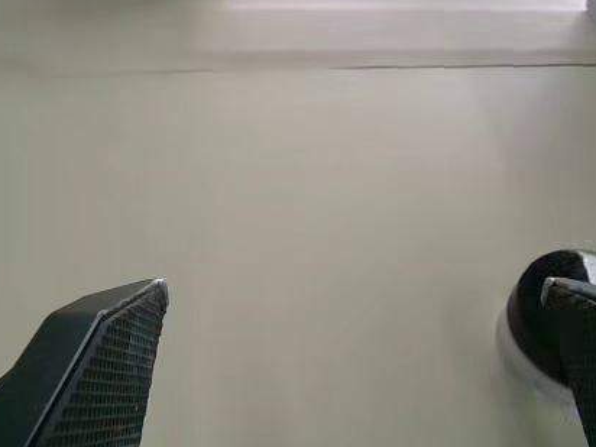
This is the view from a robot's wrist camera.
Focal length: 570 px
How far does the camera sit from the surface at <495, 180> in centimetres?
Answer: 26.5 cm
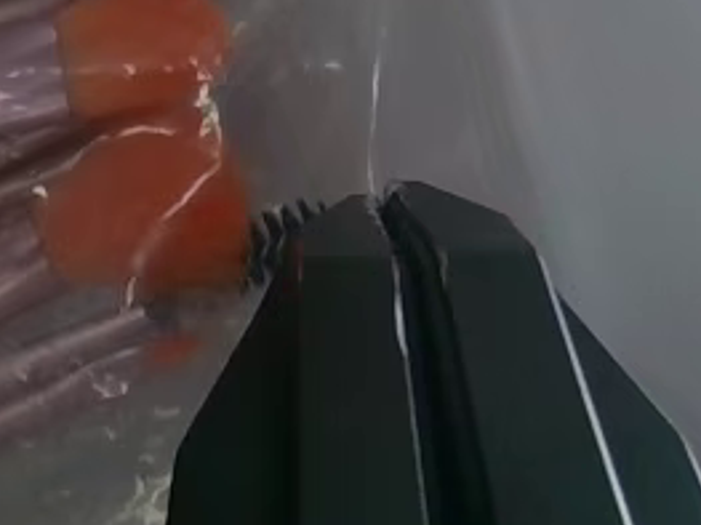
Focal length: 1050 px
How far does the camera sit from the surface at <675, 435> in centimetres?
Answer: 7.1 cm
